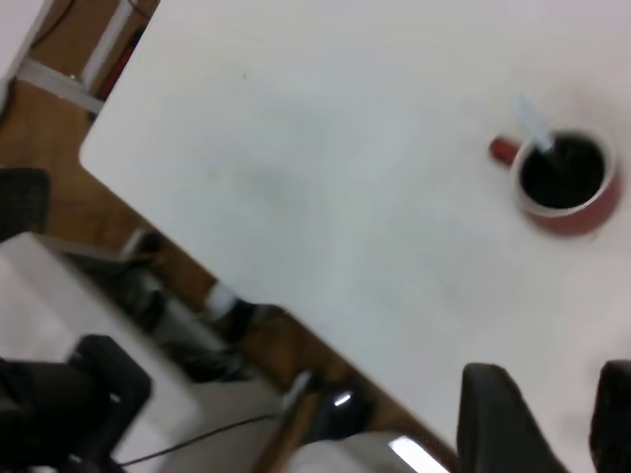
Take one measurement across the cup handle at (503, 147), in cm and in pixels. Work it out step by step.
Actual size ≈ 2.3 cm
Edge pixels: (497, 160), (508, 139)
Apparent size = √((508 - 497)² + (160 - 139)²) = 24 px
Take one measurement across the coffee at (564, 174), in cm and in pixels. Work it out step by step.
Actual size ≈ 5.1 cm
Edge pixels: (551, 153), (582, 203)
Apparent size = √((582 - 551)² + (203 - 153)²) = 59 px
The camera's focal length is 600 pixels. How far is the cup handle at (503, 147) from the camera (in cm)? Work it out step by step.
Distance from the camera = focal length · actual size / apparent size = 600 · 2.3 / 24 = 57.5 cm
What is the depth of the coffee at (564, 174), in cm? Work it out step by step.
Distance from the camera = focal length · actual size / apparent size = 600 · 5.1 / 59 = 51.9 cm
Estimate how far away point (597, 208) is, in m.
0.520
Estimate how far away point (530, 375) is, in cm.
57.5
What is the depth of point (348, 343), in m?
0.664
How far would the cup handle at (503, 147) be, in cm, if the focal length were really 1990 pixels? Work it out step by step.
Distance from the camera = focal length · actual size / apparent size = 1990 · 2.3 / 24 = 190.7 cm
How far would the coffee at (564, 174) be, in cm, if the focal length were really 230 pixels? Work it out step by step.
Distance from the camera = focal length · actual size / apparent size = 230 · 5.1 / 59 = 19.9 cm
